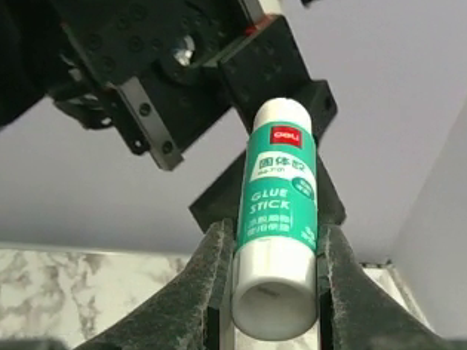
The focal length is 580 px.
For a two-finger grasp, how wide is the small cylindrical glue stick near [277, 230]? The small cylindrical glue stick near [277, 230]: about 1.8 centimeters.
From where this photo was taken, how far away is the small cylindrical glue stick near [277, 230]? Approximately 12.5 centimeters.
